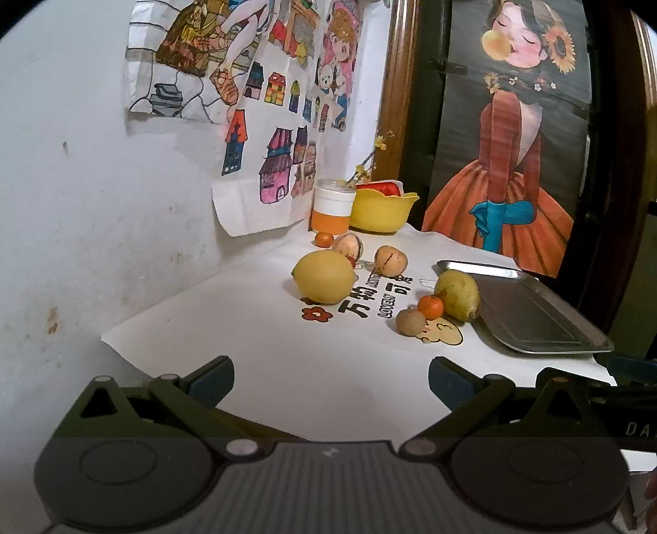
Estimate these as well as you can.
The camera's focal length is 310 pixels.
Query: Which one is deeper in the image, the spot at [82, 323] or the spot at [435, 97]?
Result: spot at [435, 97]
Query: Given 62 cm, is the spot at [480, 112] nearer the camera than that? Yes or no?
Result: no
Query: Which has the lower depth value, the spot at [384, 353] or the spot at [534, 182]?
Result: spot at [384, 353]
Query: I need to know: is the spot at [270, 428] nearer the camera than the spot at [351, 114] is? Yes or no?
Result: yes
Query: What's the as-the-crow-flies distance from the spot at [82, 323] to the spot at [534, 182] (cm)?
Result: 121.9
Query: what is distance between the spot at [435, 97] and the spot at [480, 112]
(Unit: cm)
Result: 16.5
